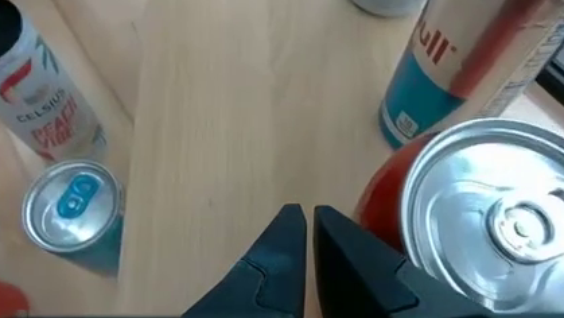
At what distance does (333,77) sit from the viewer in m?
0.257

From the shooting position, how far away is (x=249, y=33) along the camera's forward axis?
0.883ft

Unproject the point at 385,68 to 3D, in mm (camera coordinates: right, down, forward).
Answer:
(62, -54, 261)

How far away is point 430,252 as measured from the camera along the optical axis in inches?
3.79

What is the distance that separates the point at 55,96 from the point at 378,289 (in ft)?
0.968

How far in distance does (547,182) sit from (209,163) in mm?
163

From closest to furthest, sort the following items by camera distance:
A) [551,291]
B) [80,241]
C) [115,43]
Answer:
[551,291] → [80,241] → [115,43]

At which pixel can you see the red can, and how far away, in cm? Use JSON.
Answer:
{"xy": [509, 224], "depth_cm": 9.8}

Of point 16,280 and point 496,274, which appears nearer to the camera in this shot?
point 496,274

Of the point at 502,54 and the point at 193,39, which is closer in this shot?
the point at 502,54

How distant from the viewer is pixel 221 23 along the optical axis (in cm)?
27.2

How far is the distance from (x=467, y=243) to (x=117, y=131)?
14.26 inches

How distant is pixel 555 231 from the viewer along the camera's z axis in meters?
0.096

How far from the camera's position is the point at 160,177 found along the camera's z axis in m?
0.228

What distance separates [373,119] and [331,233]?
0.168 meters

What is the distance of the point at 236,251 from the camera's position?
21.3 centimetres

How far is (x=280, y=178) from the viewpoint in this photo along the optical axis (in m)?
0.230

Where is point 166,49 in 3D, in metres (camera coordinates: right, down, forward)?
(-0.070, -0.066, 0.262)
